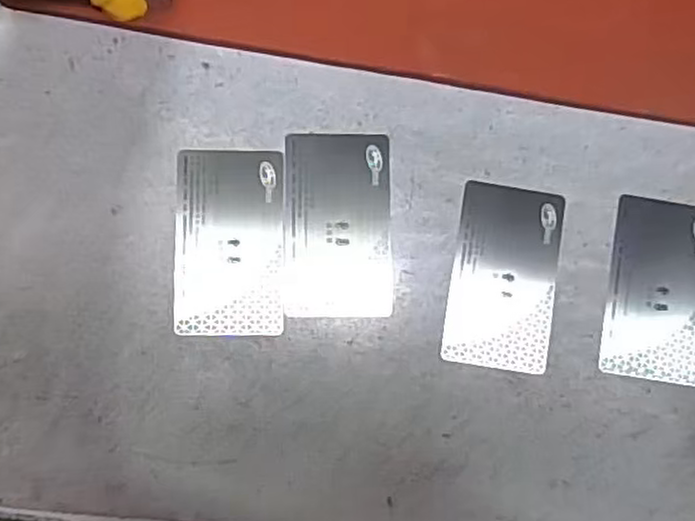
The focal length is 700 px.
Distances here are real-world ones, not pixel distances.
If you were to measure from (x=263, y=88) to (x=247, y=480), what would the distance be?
0.187 meters

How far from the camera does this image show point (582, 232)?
1.129 ft

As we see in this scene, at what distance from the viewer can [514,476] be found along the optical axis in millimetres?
329

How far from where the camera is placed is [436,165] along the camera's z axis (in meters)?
0.344

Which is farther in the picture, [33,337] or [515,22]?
[515,22]

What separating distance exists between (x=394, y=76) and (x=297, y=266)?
10.5 centimetres

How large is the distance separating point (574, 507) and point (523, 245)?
0.127 m

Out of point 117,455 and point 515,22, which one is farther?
point 515,22

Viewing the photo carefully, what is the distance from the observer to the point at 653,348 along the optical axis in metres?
0.339

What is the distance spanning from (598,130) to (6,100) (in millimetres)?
287

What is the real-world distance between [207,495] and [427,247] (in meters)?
0.155

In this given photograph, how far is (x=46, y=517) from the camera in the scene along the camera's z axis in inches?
12.39

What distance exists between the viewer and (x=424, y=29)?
1.158ft

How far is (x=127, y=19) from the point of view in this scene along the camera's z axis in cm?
33.3

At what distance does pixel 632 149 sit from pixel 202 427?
248 mm

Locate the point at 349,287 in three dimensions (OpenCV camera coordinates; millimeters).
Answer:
(1, 13, 334)

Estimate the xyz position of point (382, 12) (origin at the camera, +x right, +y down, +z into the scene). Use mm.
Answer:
(17, -123, 353)

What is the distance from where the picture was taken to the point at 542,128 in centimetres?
35.0

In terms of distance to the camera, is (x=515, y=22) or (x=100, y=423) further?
(x=515, y=22)

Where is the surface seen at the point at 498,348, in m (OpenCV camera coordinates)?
(0.072, 0.042, 0.336)

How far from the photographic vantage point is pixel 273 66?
13.65 inches
